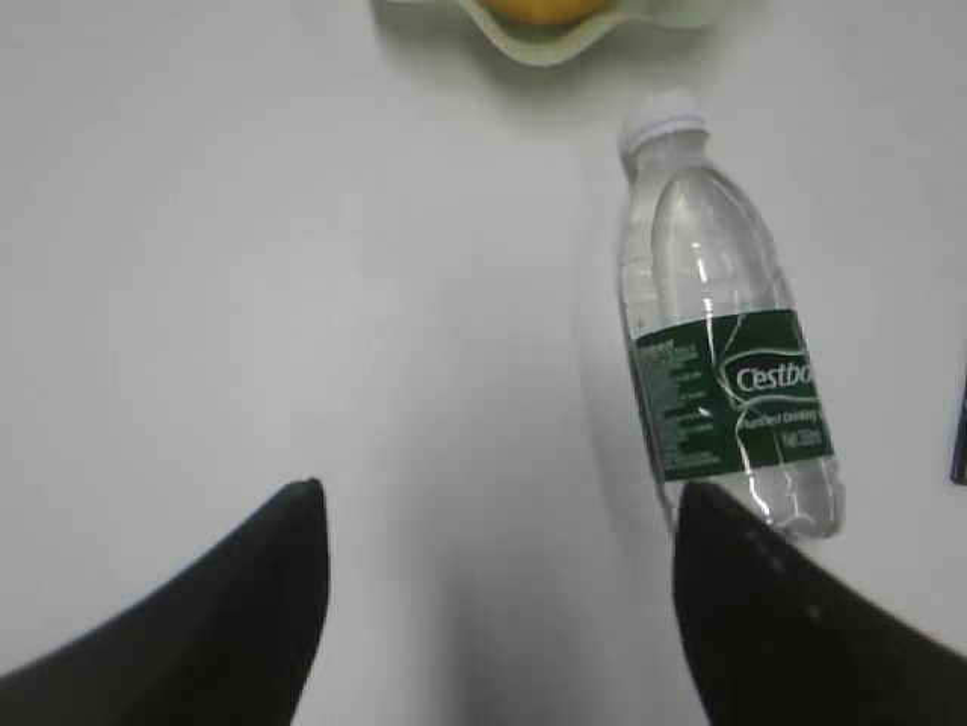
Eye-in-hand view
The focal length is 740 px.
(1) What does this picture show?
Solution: A clear plastic water bottle with a green label lies on a pale surface, with part of a wavy-edged dish holding something yellow-orange at the top and dark gripper fingers at the bottom.
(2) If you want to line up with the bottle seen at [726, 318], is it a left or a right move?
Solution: right
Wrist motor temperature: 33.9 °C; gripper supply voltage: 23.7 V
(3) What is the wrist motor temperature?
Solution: 33.9 °C
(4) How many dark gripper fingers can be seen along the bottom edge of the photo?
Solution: Two gripper fingers can be seen.
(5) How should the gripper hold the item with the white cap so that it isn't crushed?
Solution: Gently, around its middle.
